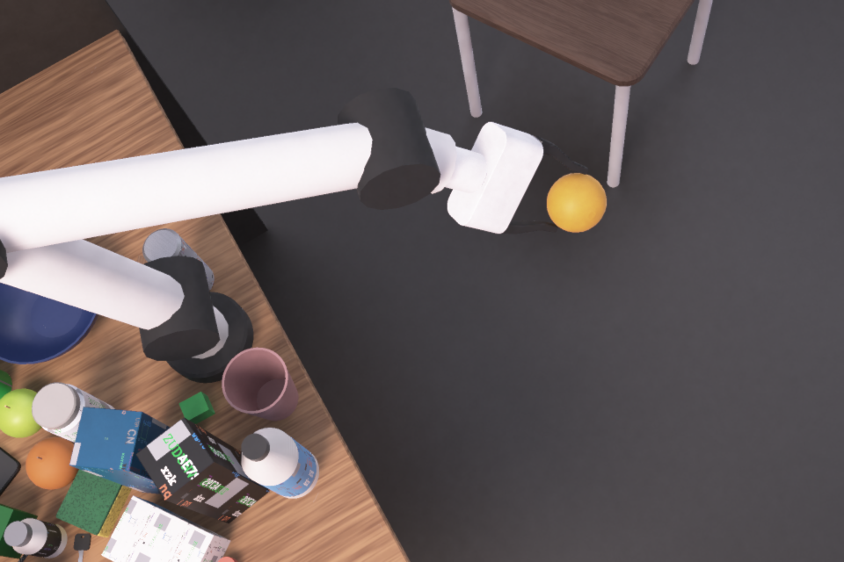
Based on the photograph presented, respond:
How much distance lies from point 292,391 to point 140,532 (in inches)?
9.94

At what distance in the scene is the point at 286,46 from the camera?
2495 mm

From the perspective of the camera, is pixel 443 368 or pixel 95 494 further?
pixel 443 368

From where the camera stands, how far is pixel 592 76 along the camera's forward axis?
92.00 inches

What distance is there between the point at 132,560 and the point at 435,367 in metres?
1.044

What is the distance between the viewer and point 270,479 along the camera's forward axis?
1119mm

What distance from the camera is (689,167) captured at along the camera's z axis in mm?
2216

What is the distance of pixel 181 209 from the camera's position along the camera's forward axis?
0.964m

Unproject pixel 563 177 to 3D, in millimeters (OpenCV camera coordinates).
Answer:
(183, -133, 1232)

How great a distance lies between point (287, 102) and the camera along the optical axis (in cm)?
243.3

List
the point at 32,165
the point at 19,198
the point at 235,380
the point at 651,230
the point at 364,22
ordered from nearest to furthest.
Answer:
the point at 19,198 → the point at 235,380 → the point at 32,165 → the point at 651,230 → the point at 364,22

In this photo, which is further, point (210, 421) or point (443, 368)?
point (443, 368)

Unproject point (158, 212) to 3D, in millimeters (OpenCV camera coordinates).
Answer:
(-263, -68, 955)

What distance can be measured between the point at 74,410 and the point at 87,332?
152 mm

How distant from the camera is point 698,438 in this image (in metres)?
1.996

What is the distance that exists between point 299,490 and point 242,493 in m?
0.071

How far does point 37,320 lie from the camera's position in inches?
54.17
